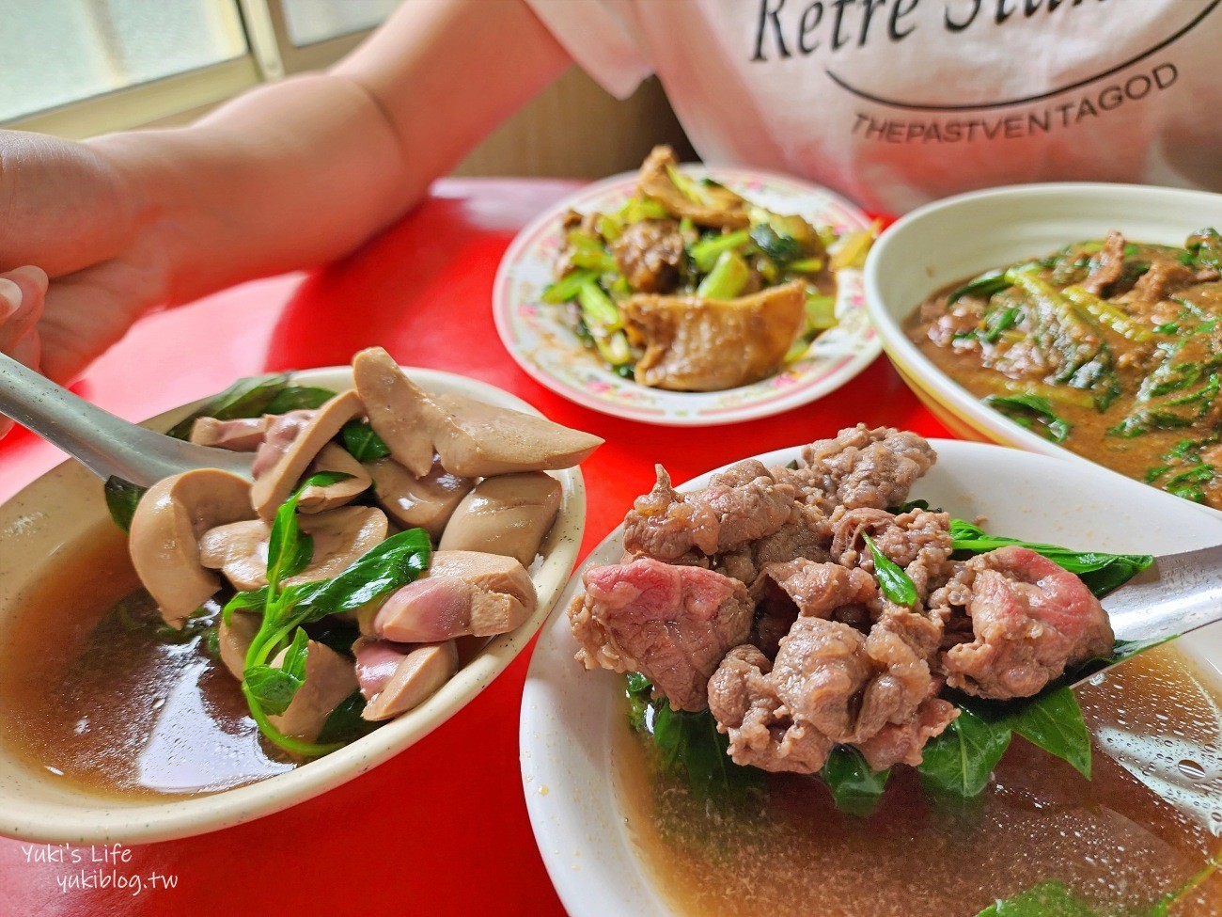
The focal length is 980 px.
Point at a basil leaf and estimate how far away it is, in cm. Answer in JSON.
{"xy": [1066, 558], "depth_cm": 25.1}
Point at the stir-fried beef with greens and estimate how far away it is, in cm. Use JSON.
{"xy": [842, 626], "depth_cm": 21.9}
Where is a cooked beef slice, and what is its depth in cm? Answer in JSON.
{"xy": [831, 695], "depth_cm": 20.5}
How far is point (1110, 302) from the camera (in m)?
0.36
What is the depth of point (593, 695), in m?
0.24
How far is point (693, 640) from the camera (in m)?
0.23
